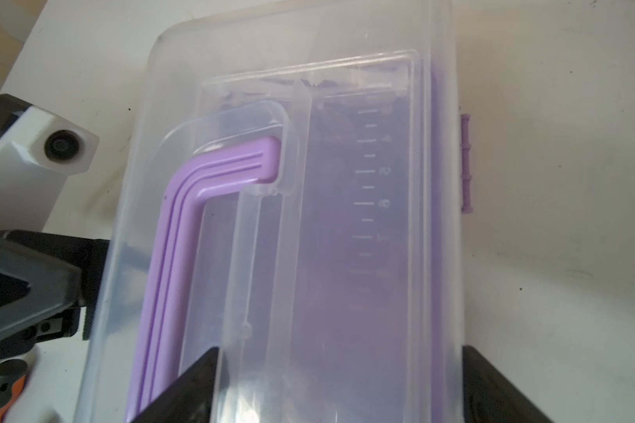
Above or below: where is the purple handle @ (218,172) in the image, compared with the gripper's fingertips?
In the image, the purple handle @ (218,172) is above the gripper's fingertips.
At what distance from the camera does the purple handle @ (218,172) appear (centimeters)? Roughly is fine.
11 cm, roughly.
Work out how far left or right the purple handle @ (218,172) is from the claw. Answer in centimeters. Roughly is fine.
Just about 5 cm left.
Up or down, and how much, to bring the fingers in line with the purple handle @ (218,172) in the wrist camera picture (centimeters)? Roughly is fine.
Approximately 5 cm up.
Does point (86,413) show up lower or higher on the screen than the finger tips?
In the picture, point (86,413) appears lower than the finger tips.
